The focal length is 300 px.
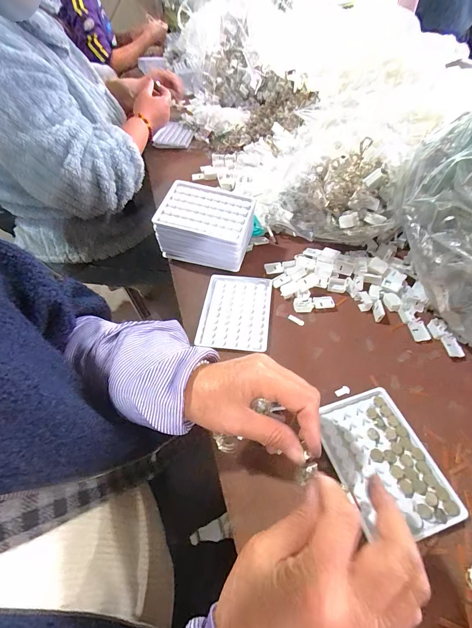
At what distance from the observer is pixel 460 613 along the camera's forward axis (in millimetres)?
234

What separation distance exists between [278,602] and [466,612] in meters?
0.186

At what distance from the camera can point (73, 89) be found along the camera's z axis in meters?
0.564

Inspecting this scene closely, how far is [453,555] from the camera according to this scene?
0.832ft

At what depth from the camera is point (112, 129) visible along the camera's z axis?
0.589 meters

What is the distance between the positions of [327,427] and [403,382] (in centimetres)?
11.9

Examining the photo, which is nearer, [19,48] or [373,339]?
[373,339]

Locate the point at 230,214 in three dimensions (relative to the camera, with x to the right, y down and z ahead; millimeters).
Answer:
(-8, -144, 432)

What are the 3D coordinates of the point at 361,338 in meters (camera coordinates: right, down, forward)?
(0.168, 0.032, 0.398)

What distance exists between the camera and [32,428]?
0.663 ft

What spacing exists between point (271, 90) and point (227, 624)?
1077 mm

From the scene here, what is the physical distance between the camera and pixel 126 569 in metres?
0.277

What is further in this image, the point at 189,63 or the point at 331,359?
the point at 189,63

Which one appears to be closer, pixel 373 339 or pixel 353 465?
pixel 353 465

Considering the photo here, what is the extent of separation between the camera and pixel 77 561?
0.225m

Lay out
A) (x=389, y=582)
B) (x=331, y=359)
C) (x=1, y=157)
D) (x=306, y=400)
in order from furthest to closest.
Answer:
(x=1, y=157)
(x=331, y=359)
(x=306, y=400)
(x=389, y=582)

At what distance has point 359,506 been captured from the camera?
0.900 feet

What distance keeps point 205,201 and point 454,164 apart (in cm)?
31.2

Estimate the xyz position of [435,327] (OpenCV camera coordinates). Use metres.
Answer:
(0.266, 0.018, 0.396)

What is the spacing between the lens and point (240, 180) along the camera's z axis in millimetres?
628

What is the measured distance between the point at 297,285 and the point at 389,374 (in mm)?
169

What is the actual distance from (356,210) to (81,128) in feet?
1.661

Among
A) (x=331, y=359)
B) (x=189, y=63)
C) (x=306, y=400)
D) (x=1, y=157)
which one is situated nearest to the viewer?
(x=306, y=400)
